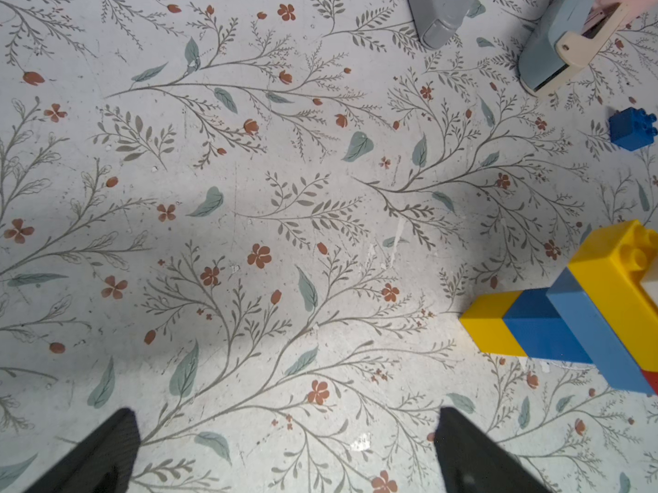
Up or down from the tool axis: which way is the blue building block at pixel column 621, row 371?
down

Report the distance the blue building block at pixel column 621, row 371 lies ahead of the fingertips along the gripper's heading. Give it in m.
0.058

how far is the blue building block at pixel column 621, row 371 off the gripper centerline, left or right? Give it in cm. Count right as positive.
+18.1

